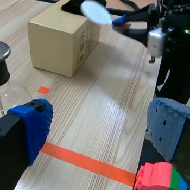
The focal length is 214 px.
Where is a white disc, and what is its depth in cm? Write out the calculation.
Position in the image: (95, 11)
Opposite edges: (81, 3), (111, 23)
Size in the image = sqrt((111 - 81)**2 + (23 - 3)**2) = 36 px
Physical size ~ 7.2 cm
Depth = focal length * physical size / size in the image = 214 * 7.2 / 36 = 42.8 cm
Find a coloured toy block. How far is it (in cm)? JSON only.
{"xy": [158, 187], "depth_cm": 25.2}
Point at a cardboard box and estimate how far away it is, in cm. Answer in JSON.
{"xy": [62, 37], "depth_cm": 40.2}
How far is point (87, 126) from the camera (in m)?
0.363
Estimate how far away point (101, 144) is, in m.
0.338
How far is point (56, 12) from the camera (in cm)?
44.4
